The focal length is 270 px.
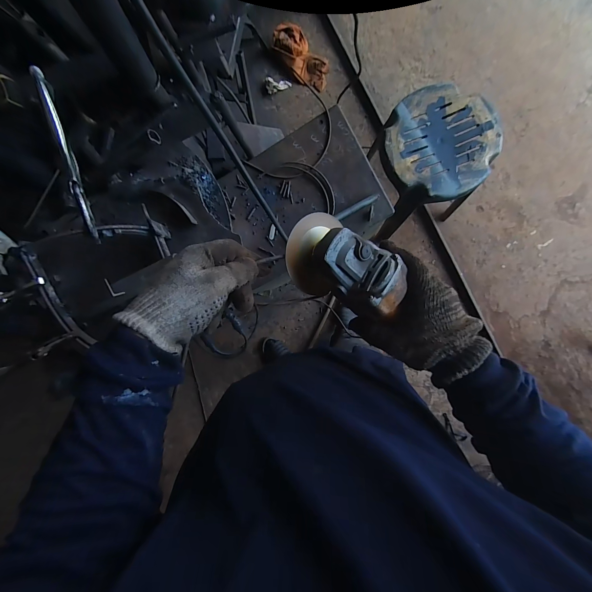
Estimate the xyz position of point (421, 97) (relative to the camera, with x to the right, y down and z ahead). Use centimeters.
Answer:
(36.2, -57.1, 78.9)

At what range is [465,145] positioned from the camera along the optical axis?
0.78m

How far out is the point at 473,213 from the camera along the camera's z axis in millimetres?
1166

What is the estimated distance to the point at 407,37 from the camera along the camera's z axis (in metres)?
1.25

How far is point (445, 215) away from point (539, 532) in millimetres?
1172

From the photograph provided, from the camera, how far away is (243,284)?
0.29 meters

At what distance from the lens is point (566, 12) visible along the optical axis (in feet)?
4.20

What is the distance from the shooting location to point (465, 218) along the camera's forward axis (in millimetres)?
1163

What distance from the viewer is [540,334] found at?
1139 mm

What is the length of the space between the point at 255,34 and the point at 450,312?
4.693 feet

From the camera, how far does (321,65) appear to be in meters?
1.23

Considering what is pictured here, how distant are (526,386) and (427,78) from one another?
1.47 meters

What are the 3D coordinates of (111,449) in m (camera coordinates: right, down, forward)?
(-0.158, 0.131, 0.235)

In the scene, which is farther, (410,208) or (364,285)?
(410,208)

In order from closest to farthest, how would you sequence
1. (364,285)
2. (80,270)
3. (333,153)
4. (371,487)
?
(371,487) → (364,285) → (80,270) → (333,153)

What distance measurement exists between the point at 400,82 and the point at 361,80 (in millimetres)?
182

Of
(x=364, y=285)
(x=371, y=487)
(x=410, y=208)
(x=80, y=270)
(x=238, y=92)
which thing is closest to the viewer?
(x=371, y=487)

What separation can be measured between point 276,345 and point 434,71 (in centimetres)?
142.8

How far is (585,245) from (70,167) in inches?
67.93

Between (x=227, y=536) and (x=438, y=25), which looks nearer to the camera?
(x=227, y=536)

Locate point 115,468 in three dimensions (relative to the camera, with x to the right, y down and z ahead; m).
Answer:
(-0.156, 0.148, 0.236)

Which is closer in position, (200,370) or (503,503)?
(503,503)

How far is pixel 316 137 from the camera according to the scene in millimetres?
726
